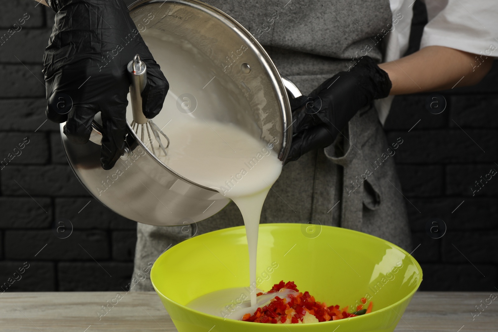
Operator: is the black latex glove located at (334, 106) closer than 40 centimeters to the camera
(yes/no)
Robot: No.
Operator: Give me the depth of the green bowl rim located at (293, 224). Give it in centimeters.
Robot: Approximately 73.6 centimeters.
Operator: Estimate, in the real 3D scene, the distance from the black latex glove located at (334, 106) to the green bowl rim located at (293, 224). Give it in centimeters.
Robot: Just about 14.7 centimeters.
